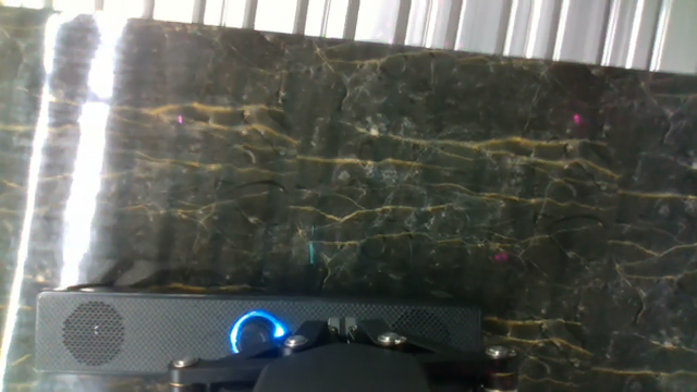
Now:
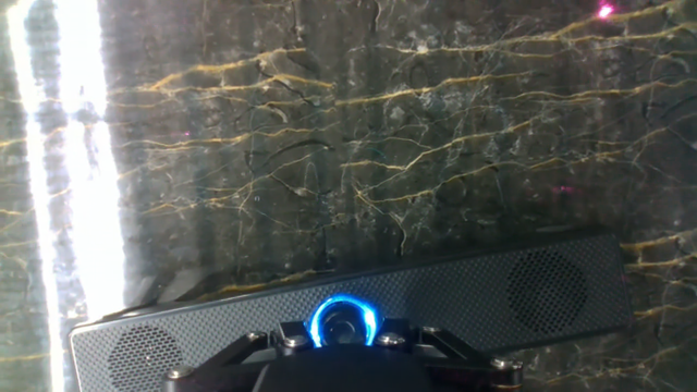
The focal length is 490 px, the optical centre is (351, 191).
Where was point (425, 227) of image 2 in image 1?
[346, 270]
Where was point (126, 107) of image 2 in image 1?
[128, 122]
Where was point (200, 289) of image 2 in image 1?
[152, 280]
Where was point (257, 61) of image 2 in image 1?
[242, 111]
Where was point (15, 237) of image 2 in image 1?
[8, 205]
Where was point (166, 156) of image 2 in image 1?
[150, 167]
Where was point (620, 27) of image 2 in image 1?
[529, 150]
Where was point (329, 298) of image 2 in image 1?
[252, 312]
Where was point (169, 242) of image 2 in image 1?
[135, 237]
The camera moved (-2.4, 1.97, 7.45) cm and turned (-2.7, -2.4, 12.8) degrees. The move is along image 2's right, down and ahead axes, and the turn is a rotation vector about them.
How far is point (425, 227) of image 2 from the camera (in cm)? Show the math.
In image 1: (346, 270)
Lens distortion: small
Corrected for the turn = (346, 270) rotated by (2.7, 2.4, -12.8) degrees = (381, 244)
Disparity in x = 381 − 425 = -44 px
Pixels from centre = 381 − 351 = 30 px
Depth = (focal length × move right − pixels from centre × move ahead) / disparity = (490 × (-2.4) − 30 × 7.45) / (-44) = (-1176 − 223.5) / (-44) = -1399.5 / (-44) = 31.8 cm
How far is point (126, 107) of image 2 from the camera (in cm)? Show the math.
In image 1: (128, 122)
Lens distortion: small
Corrected for the turn = (128, 122) rotated by (2.7, 2.4, -12.8) degrees = (139, 148)
Disparity in y = 148 − 107 = 41 px
Pixels from centre = 148 − 191 = -43 px
Depth = (focal length × move down − pixels from centre × move ahead) / disparity = (490 × 1.97 − (-43) × 7.45) / 41 = (965.3 − (-320.35)) / 41 = 1285.65 / 41 = 31.4 cm
